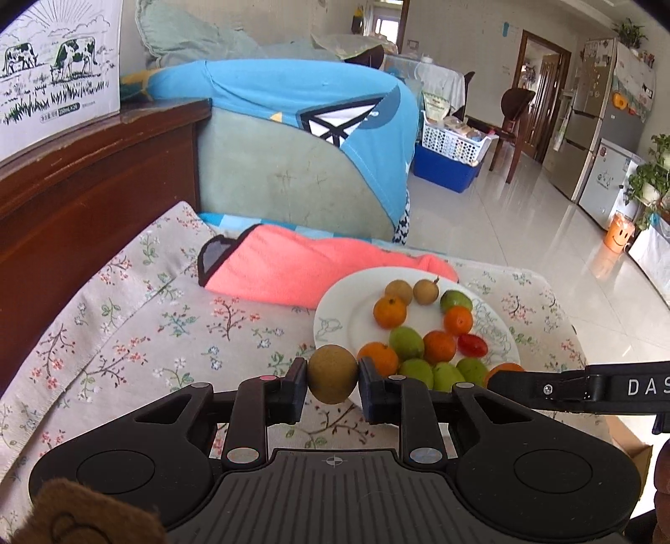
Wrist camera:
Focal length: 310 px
Please report how much more distance separates the camera from the floral cloth near [138, 335] than from the brown round fruit near [333, 373]. ~12cm
Measure the floral cloth near [138, 335] to the brown round fruit near [333, 373], straight line. ~22cm
Say which is more distant from the camera: the point at [170, 361] or the point at [130, 274]. the point at [130, 274]
How much farther from the camera is the point at [514, 130] than the point at [516, 432]? ~186cm
Report the depth value at the point at [167, 197]. ~37cm
Along the viewing direction, how far away is the point at [292, 150]? ~40cm
